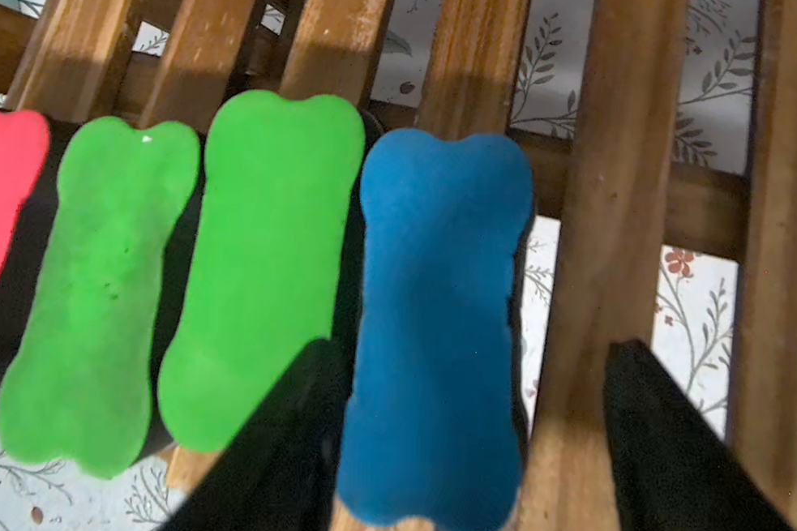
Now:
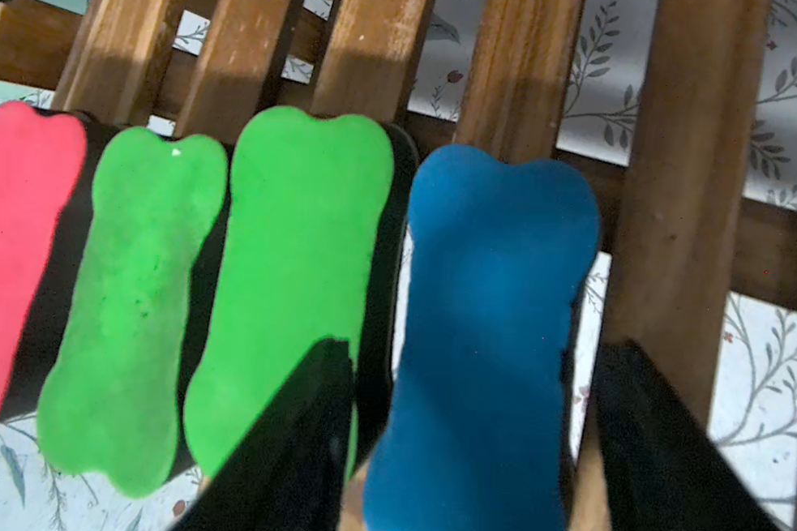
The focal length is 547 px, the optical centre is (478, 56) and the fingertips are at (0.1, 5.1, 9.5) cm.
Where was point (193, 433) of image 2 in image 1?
[167, 406]
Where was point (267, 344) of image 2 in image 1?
[244, 311]
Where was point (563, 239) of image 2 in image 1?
[504, 201]
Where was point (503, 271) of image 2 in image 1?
[452, 230]
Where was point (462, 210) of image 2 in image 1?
[412, 182]
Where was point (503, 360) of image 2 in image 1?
[456, 309]
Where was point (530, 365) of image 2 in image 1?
[480, 312]
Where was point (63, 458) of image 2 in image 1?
[26, 449]
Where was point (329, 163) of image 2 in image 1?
[303, 139]
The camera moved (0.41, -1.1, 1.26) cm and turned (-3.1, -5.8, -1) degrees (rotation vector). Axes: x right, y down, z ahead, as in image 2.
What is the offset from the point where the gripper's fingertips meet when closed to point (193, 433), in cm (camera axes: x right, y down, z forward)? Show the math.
Match in image 1: (167, 406)
Lens distortion: small
Without the rotation = (167, 406) rotated by (3.1, 5.8, 1) degrees = (239, 345)
Shift in y = 345 − 433 = -88 px
Pixels from centre = 345 − 56 = 289 px
Depth = (focal length × move down − pixels from centre × move ahead) ÷ shift = (547 × (-1.1) − 289 × 1.26) ÷ (-88) = (-601.7 − 364.14) ÷ (-88) = -965.84 ÷ (-88) = 11.0 cm
Right of the camera ≈ -5.7 cm
Down from the camera ≈ 7.1 cm
From the fingertips = (right, down, depth) − fingertips = (-5.7, 7.1, 11.0) − (0.1, 5.1, 9.5) = (-5.8, 2.0, 1.5) cm
Would closing now pinch that exact spot? no
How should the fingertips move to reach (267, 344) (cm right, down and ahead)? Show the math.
Match in image 1: (244, 311)
Lens distortion: small
Without the rotation = (244, 311) rotated by (3.1, 5.8, 1) degrees = (308, 264)
Shift in y = 264 − 344 = -80 px
Pixels from centre = 264 − 56 = 208 px
Depth = (focal length × move down − pixels from centre × move ahead) ÷ shift = (547 × (-1.1) − 208 × 1.26) ÷ (-80) = (-601.7 − 262.08) ÷ (-80) = -863.78 ÷ (-80) = 10.8 cm
Right of the camera ≈ -4.2 cm
Down from the camera ≈ 5.3 cm
From the fingertips = (right, down, depth) − fingertips = (-4.2, 5.3, 10.8) − (0.1, 5.1, 9.5) = (-4.3, 0.2, 1.3) cm
Would closing now pinch that exact spot? maybe
